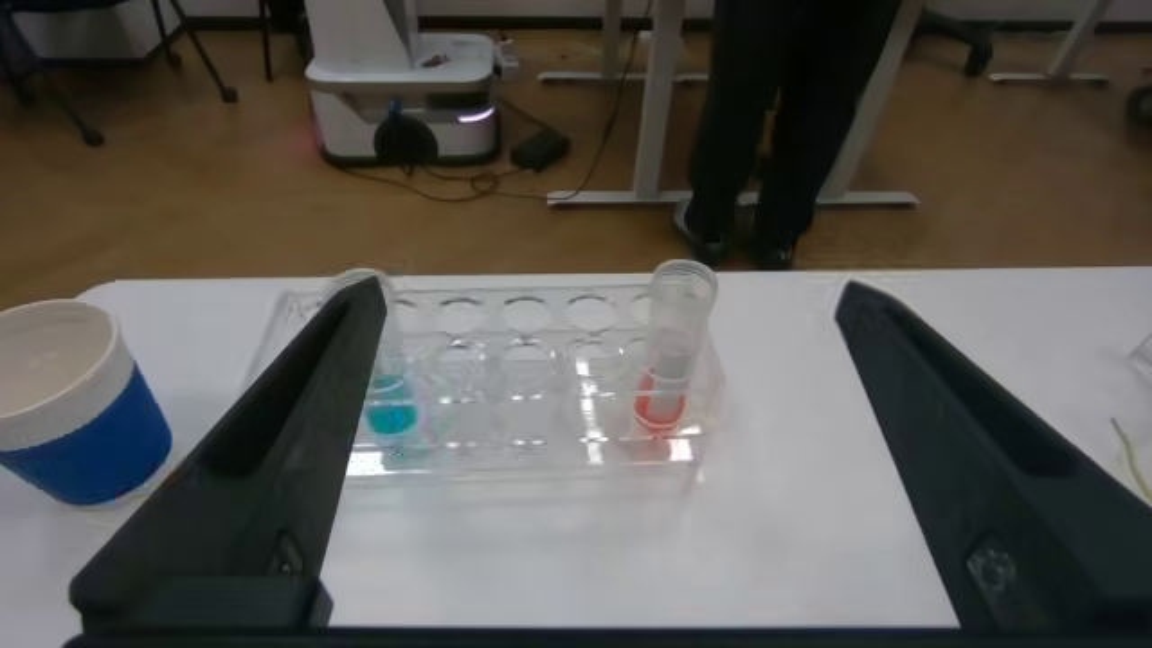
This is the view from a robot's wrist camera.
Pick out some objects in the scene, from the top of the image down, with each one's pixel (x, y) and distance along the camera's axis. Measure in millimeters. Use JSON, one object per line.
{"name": "black chair", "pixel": [978, 40], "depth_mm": 2572}
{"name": "white mobile robot", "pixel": [384, 90], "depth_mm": 1757}
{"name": "black power adapter", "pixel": [548, 146], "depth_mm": 1951}
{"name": "tube with red liquid", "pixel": [683, 294], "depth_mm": 271}
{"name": "tube with blue liquid", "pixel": [389, 409], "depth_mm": 304}
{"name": "blue and white cup", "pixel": [81, 423], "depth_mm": 262}

